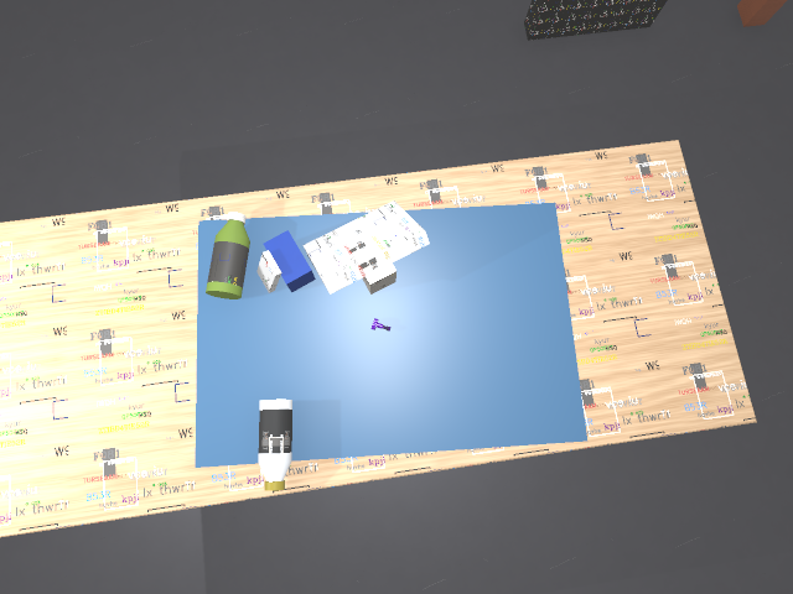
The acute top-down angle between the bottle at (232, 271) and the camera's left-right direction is 85°.
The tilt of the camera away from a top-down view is 13°.
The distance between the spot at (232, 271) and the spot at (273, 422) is 249 mm.
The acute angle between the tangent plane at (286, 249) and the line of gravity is 90°.
